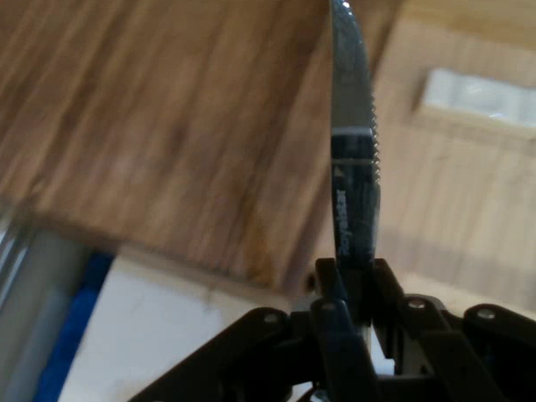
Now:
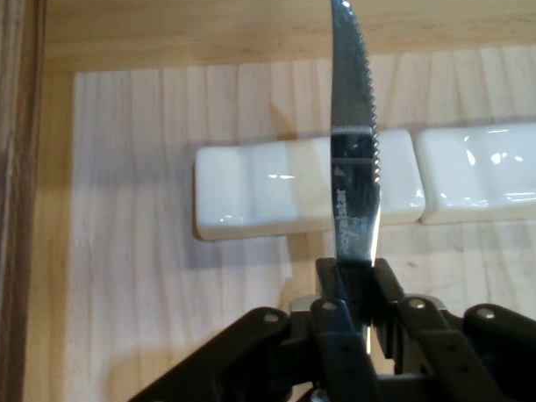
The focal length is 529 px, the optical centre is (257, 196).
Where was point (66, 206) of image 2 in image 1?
hidden
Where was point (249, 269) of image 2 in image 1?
[434, 135]
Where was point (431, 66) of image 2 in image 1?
out of view
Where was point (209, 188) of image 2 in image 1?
[431, 87]
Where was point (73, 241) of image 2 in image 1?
hidden
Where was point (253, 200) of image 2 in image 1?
[451, 99]
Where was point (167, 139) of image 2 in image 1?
[411, 62]
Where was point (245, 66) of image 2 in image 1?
[465, 38]
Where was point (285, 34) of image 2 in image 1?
[497, 26]
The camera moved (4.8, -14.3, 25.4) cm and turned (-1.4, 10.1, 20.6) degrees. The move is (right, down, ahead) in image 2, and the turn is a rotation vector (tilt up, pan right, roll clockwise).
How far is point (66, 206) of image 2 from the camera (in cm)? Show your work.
Match in image 1: hidden, so can't triangulate
Estimated depth ≈ 26.8 cm
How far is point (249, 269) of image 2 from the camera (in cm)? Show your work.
Match in image 1: (434, 135)
Lens distortion: small
Without the rotation = (434, 135) rotated by (1.4, -10.1, -20.6) degrees = (304, 84)
Shift in y = 84 - 269 = -185 px
Pixels from centre = 84 - 196 = -112 px
Depth = (focal length * move down - pixels from centre * move ahead) / shift = (529 * (-14.3) - (-112) * 25.4) / (-185) = (-7564.7 - (-2844.8)) / (-185) = -4719.9 / (-185) = 25.5 cm
